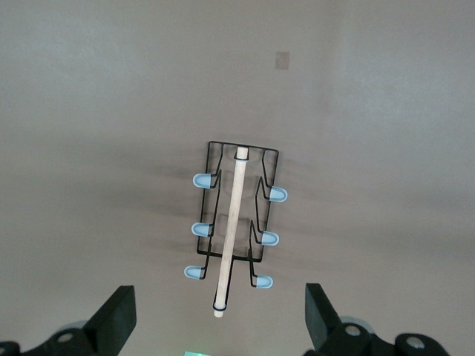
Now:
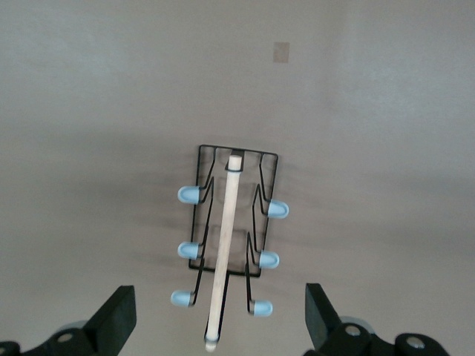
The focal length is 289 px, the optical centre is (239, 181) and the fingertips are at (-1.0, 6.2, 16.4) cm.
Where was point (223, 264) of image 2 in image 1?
[230, 240]
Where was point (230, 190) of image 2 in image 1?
[238, 175]
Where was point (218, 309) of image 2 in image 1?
[226, 281]
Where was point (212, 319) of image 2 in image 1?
[220, 289]
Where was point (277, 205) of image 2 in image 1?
[278, 191]
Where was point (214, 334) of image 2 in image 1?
[221, 303]
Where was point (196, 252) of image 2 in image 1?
[207, 231]
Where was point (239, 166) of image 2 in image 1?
[246, 156]
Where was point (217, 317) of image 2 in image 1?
[225, 288]
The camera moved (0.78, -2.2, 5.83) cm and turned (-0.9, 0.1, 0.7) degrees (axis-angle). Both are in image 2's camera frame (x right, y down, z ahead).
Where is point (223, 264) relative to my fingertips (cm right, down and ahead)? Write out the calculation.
Same point in image 1: (230, 240)
Lens distortion: small
Without the rotation = (230, 240) rotated by (0.9, -0.1, -0.7) degrees = (230, 235)
Shift in y = 235 - 264 = -29 px
Pixels from centre = 235 - 181 = 54 px
Depth = (focal length * move down - pixels from centre * move ahead) / shift = (289 * (-2.2) - 54 * 5.83) / (-29) = (-635.8 - 314.82) / (-29) = -950.62 / (-29) = 32.8 cm
Right of the camera = (x - centre x) * depth / focal length = (223 - 239) * 32.8 / 289 = -1.8 cm
Down from the camera = (y - centre y) * depth / focal length = (264 - 181) * 32.8 / 289 = 9.4 cm
Offset = (right, down, depth) - fingertips = (-1.8, 9.4, 32.8) - (-1.0, 6.2, 16.4) = (-0.8, 3.2, 16.4) cm
If I closed now, would that point be between the fingertips? no
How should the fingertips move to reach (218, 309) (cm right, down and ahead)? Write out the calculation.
Same point in image 1: (226, 281)
Lens distortion: small
Without the rotation = (226, 281) rotated by (0.9, -0.1, -0.7) degrees = (227, 276)
Shift in y = 276 - 309 = -33 px
Pixels from centre = 276 - 181 = 95 px
Depth = (focal length * move down - pixels from centre * move ahead) / shift = (289 * (-2.2) - 95 * 5.83) / (-33) = (-635.8 - 553.85) / (-33) = -1189.65 / (-33) = 36.1 cm
Right of the camera ~ -2.7 cm
Down from the camera ~ 16.2 cm
Offset = (right, down, depth) - fingertips = (-2.7, 16.2, 36.1) - (-1.0, 6.2, 16.4) = (-1.7, 10.0, 19.7) cm
If I closed now, would that point be between the fingertips? no
